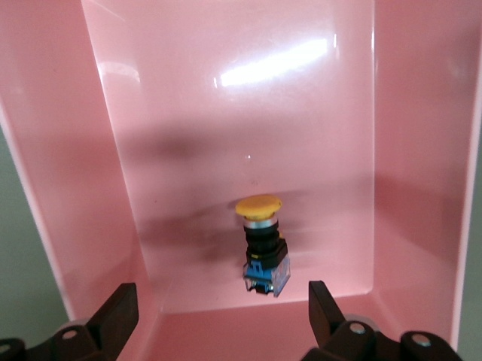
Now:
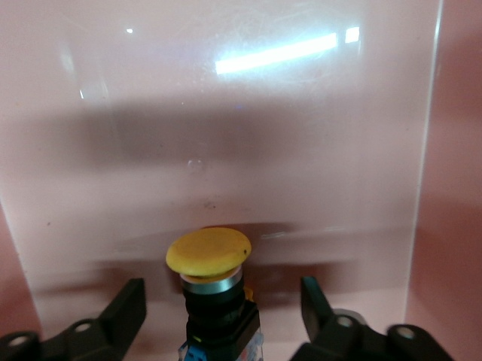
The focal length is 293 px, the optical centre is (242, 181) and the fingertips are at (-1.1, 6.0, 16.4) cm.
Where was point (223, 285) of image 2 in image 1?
[268, 223]
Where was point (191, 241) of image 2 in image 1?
[247, 201]
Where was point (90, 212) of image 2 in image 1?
[182, 192]
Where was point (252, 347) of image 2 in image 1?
[284, 264]
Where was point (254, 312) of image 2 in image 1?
[284, 243]
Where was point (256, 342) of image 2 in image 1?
[286, 262]
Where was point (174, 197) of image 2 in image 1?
[234, 179]
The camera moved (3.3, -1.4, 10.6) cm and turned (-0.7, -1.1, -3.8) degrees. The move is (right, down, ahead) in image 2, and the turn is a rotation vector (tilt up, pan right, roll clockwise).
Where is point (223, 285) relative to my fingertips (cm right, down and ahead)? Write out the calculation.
Same point in image 1: (268, 223)
Lens distortion: small
Corrected for the turn = (268, 223) rotated by (0.7, 1.1, 3.8) degrees = (271, 221)
Disparity in y = 221 - 285 = -64 px
Pixels from centre = 221 - 181 = 40 px
Depth = (focal length * move down - pixels from centre * move ahead) / disparity = (293 * (-1.4) - 40 * 10.6) / (-64) = (-410.2 - 424) / (-64) = -834.2 / (-64) = 13.0 cm
Right of the camera = (x - centre x) * depth / focal length = (223 - 242) * 13.0 / 293 = -0.8 cm
Down from the camera = (y - centre y) * depth / focal length = (285 - 181) * 13.0 / 293 = 4.6 cm
Offset = (right, down, depth) - fingertips = (-0.8, 4.6, 13.0) - (-1.1, 6.0, 16.4) = (0.3, -1.4, -3.4) cm
Is that point where the fingertips would close? maybe
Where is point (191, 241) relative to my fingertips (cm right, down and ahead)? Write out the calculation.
Same point in image 1: (247, 201)
Lens distortion: small
Corrected for the turn = (247, 201) rotated by (0.7, 1.1, 3.8) degrees = (251, 198)
Disparity in x = 251 - 191 = 60 px
Pixels from centre = 251 - 242 = 9 px
Depth = (focal length * move right - pixels from centre * move ahead) / disparity = (293 * 3.3 - 9 * 10.6) / 60 = (966.9 - 95.4) / 60 = 871.5 / 60 = 14.5 cm
Right of the camera = (x - centre x) * depth / focal length = (191 - 242) * 14.5 / 293 = -2.5 cm
Down from the camera = (y - centre y) * depth / focal length = (241 - 181) * 14.5 / 293 = 3.0 cm
Offset = (right, down, depth) - fingertips = (-2.5, 3.0, 14.5) - (-1.1, 6.0, 16.4) = (-1.4, -3.0, -1.9) cm
Is that point where the fingertips would close? no
